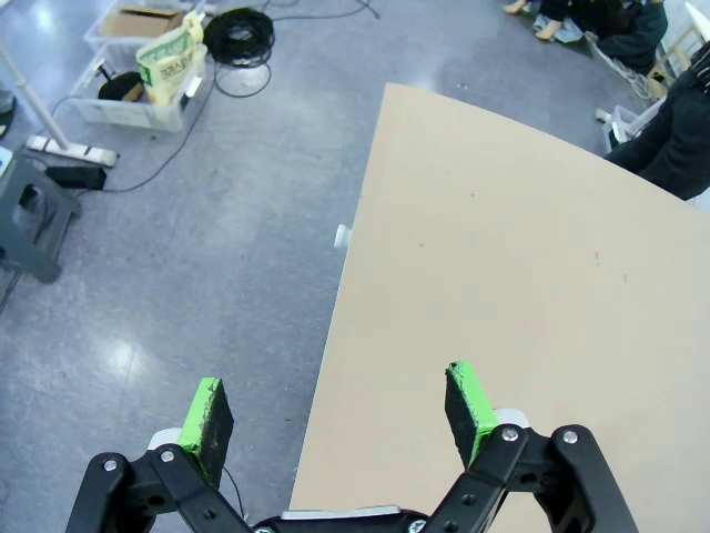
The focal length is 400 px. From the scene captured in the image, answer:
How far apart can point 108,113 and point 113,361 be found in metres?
1.117

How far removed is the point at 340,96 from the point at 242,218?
728 millimetres

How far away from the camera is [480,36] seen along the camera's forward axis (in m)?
1.947

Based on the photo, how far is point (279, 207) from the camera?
1.481 metres

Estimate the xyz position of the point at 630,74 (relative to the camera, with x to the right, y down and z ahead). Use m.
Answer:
(1.886, -1.492, 2.103)

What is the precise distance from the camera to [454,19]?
1963 millimetres

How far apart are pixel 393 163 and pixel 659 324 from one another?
0.433 metres

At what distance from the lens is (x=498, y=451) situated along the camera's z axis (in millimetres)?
88

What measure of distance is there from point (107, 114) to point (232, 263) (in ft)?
3.305

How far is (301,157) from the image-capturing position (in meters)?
1.551

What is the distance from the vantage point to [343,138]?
5.238 feet

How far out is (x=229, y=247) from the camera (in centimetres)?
141.5

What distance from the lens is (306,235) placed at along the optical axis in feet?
4.793

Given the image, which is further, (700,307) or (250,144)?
(250,144)

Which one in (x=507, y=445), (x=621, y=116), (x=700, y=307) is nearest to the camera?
(x=507, y=445)

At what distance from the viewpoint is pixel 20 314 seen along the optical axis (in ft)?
4.050

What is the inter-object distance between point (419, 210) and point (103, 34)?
81.36 inches

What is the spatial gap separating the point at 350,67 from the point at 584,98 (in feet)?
4.526

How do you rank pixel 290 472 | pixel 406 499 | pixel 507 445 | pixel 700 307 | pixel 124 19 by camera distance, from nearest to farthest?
1. pixel 507 445
2. pixel 406 499
3. pixel 700 307
4. pixel 290 472
5. pixel 124 19

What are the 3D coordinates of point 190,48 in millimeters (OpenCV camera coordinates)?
(-702, -969, 1328)

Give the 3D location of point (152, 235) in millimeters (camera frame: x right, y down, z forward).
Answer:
(-812, -196, 1395)

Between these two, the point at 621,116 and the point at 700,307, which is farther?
the point at 621,116

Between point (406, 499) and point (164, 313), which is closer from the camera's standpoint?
point (406, 499)
